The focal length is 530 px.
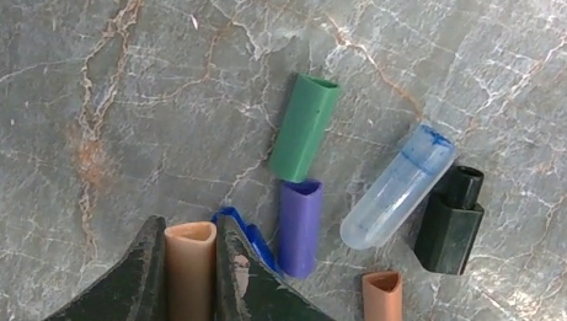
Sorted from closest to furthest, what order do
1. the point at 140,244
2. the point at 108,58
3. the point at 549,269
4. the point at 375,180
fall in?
1. the point at 140,244
2. the point at 108,58
3. the point at 375,180
4. the point at 549,269

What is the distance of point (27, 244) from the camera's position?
0.17 meters

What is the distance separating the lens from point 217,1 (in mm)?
147

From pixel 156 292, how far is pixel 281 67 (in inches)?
3.35

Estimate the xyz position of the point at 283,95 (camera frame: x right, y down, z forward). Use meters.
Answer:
(-0.001, -0.019, 0.160)

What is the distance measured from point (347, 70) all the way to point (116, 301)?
0.331 ft

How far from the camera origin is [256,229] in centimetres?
17.4

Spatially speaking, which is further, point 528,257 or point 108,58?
point 528,257

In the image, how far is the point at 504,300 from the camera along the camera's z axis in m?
0.20

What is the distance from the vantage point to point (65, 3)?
5.58 inches

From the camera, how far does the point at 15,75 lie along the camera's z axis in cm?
14.7

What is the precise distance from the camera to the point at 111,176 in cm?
16.3

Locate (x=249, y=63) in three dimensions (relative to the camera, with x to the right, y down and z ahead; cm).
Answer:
(-1.1, -2.8, 15.5)

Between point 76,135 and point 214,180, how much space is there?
0.04 metres

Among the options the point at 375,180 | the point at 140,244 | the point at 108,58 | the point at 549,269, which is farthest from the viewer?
the point at 549,269

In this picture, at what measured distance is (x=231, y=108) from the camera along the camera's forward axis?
15.9 cm

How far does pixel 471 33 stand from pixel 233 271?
102 millimetres

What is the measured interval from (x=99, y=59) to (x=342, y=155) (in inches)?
3.12

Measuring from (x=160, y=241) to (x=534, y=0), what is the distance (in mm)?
121

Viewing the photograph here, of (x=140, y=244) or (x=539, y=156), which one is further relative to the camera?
(x=539, y=156)

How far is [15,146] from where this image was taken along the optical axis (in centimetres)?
15.5

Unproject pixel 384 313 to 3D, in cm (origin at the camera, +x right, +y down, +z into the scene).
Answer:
(3.2, 5.0, 18.1)

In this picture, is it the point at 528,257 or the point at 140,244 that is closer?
the point at 140,244
